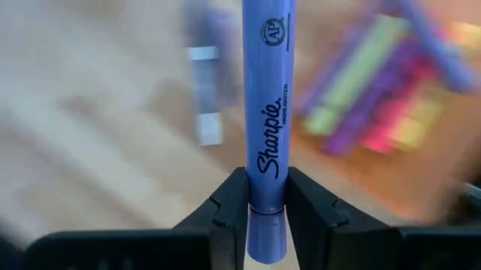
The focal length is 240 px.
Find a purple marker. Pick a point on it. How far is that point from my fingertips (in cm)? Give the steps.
Where the fingertips would meet: pixel (269, 176), depth ≈ 10.9 cm
Purple marker: pixel (267, 14), depth ≈ 7.3 cm
Ahead = object depth − fingertip depth = 7.3 − 10.9 = -3.6 cm
Right of the fingertips ≈ -0.4 cm
Down from the fingertips ≈ -5.5 cm
Total distance = √(ahead² + right² + down²) = √((-3.6)² + (-0.4)² + (-5.5)²) = 6.6 cm
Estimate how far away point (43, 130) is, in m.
0.238
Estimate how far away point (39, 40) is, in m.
0.230
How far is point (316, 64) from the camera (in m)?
0.228
